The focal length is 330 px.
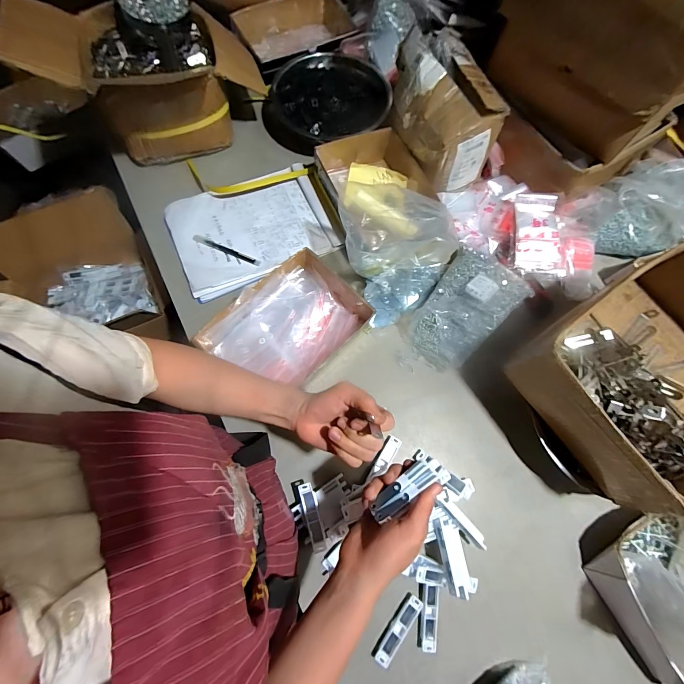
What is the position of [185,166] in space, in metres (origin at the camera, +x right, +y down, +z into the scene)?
(-0.328, -0.368, 0.689)

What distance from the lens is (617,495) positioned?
1.444 ft

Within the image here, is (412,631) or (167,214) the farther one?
(167,214)

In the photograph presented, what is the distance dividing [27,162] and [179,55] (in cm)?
61.2

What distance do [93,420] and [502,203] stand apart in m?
0.735

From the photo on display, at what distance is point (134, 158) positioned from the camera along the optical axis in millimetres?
656

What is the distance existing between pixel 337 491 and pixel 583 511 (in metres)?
0.395

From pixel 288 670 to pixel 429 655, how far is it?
0.254 metres

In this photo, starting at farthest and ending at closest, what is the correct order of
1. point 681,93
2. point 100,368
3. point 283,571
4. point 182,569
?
point 681,93, point 283,571, point 100,368, point 182,569

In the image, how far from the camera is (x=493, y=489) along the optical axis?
0.529 metres

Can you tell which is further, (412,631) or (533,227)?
(533,227)

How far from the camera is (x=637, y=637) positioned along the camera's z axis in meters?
0.455

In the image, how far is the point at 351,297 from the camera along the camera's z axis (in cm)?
59.8

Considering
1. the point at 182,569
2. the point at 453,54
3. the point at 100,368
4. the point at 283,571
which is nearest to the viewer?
the point at 182,569

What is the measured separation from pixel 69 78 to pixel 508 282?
775mm

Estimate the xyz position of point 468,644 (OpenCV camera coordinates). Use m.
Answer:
(0.178, 0.427, 0.464)

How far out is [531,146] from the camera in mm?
649

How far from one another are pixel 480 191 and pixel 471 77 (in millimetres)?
194

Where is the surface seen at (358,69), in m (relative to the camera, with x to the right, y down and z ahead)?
(0.036, -0.588, 0.709)

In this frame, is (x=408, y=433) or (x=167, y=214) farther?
(x=167, y=214)

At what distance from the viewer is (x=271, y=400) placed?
0.409 m

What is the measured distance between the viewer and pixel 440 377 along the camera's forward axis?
0.584 meters

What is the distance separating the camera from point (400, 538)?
13.21 inches
